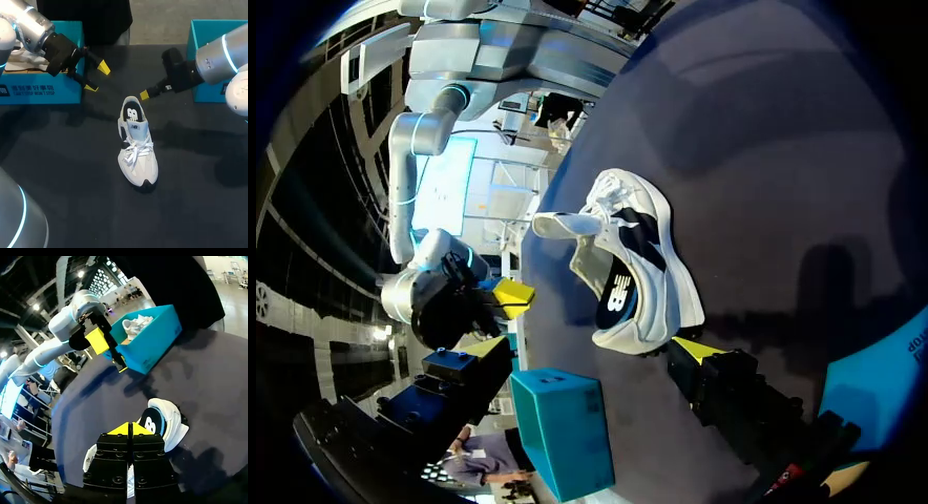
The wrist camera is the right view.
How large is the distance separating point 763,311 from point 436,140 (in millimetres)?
706

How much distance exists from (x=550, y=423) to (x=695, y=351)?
1.276ft

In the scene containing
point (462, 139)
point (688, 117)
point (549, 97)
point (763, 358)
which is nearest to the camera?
point (763, 358)

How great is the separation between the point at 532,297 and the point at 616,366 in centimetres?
23.9

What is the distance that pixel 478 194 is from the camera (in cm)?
345.1

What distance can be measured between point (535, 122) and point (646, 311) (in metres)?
2.73

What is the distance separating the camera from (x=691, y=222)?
25.5 centimetres

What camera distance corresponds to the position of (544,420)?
32.7 centimetres

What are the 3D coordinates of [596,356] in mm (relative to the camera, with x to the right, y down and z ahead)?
(14, 206, 429)

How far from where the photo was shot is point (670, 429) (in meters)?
0.24

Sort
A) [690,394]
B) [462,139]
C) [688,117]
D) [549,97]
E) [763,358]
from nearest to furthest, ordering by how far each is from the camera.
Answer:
[690,394] → [763,358] → [688,117] → [462,139] → [549,97]

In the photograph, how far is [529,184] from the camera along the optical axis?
3541 mm

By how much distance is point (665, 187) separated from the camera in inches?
11.61

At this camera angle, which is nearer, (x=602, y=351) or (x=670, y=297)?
(x=670, y=297)

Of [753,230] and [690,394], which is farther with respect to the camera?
[753,230]

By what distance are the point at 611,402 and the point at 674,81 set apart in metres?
0.60

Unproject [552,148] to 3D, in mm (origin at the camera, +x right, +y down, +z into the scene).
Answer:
(-566, -1636, 3033)

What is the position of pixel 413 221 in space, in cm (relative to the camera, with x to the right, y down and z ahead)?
(-166.7, -34.2, 159.5)

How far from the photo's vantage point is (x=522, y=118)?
248.6cm

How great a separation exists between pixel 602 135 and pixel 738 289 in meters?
0.43

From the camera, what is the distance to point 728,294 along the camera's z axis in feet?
0.67

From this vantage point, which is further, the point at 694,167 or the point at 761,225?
the point at 694,167

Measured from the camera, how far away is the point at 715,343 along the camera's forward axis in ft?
0.69
